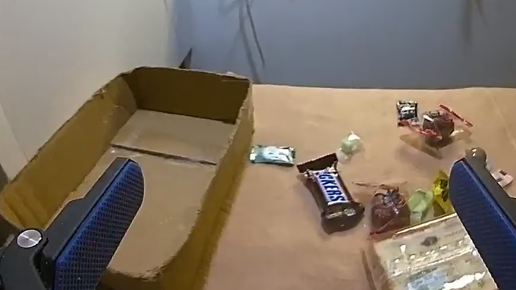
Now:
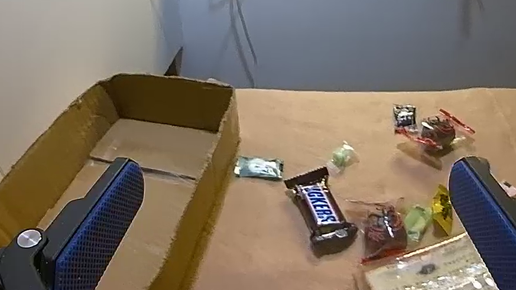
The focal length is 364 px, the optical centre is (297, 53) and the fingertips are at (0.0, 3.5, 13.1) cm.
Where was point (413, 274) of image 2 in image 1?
[417, 244]
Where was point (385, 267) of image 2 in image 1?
[391, 239]
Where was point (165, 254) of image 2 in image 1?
[188, 229]
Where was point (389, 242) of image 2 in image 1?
[394, 218]
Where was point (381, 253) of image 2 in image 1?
[387, 228]
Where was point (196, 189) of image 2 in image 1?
[216, 173]
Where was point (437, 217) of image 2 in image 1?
[437, 198]
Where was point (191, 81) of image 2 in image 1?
[210, 74]
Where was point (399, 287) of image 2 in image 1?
[404, 256]
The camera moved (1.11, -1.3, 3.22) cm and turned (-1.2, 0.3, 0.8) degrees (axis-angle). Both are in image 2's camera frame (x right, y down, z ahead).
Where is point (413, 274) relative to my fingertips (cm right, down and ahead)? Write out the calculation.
In image 1: (417, 244)
Lens distortion: too large to triangulate
Depth by eye ~ 20.1 cm
Right of the camera ~ 7.7 cm
Down from the camera ~ 14.8 cm
From the fingertips = (right, down, depth) - fingertips = (7.7, 14.8, 20.1) - (0.0, 3.5, 13.1) = (7.7, 11.3, 7.0) cm
Is that point where the fingertips would close? no
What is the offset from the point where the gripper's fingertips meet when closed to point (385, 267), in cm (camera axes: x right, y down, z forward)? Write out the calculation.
In image 1: (391, 239)
Lens distortion: too large to triangulate
Depth by eye ~ 21.2 cm
Right of the camera ~ 6.0 cm
Down from the camera ~ 14.6 cm
From the fingertips = (right, down, depth) - fingertips = (6.0, 14.6, 21.2) - (0.0, 3.5, 13.1) = (6.0, 11.1, 8.1) cm
Is that point where the fingertips would close? no
